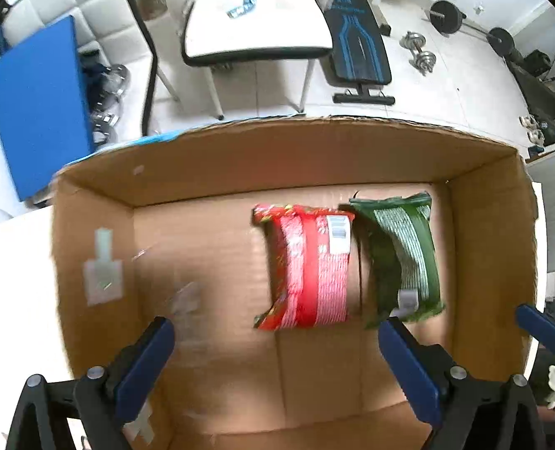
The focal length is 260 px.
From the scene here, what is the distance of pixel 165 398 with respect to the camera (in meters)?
0.19

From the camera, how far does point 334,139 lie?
135 millimetres

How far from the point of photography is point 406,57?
1.06 metres

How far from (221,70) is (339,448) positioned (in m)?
1.22

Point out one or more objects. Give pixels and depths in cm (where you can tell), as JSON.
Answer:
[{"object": "red packet", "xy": [307, 266], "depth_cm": 18.2}, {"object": "white table", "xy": [4, 295]}, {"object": "green packet", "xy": [398, 258], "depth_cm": 17.6}]

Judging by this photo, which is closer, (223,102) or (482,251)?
(482,251)

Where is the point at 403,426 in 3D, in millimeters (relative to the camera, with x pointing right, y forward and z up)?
(120, 161, -187)

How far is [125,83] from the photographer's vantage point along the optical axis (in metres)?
0.52

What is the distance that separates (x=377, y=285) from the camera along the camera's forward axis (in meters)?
0.20

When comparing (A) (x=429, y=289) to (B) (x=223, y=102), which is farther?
(B) (x=223, y=102)

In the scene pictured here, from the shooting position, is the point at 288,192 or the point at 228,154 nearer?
the point at 228,154

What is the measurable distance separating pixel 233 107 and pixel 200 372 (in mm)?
966

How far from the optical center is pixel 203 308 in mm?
207

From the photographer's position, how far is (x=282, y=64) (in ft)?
3.18

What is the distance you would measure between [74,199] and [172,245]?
0.10 metres

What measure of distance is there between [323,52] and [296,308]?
703 mm

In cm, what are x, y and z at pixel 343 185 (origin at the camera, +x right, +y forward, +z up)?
(6.0, 22.3, 3.7)

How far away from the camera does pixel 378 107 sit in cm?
99.1
